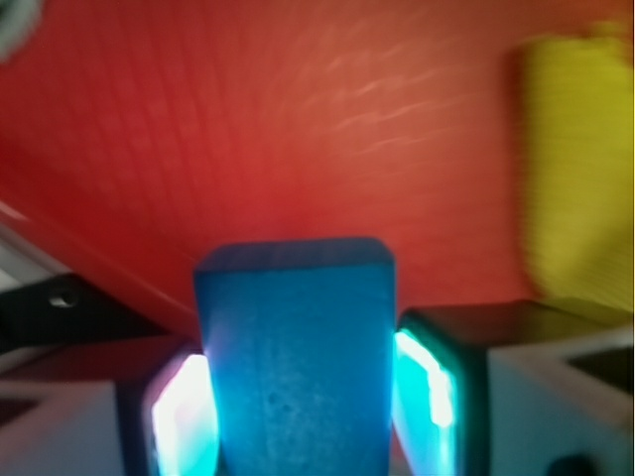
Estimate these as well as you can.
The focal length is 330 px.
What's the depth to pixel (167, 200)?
0.115 meters.
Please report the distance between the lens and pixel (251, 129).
0.109 meters.
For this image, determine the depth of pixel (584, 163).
0.109 meters.
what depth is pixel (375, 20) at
0.100 meters.
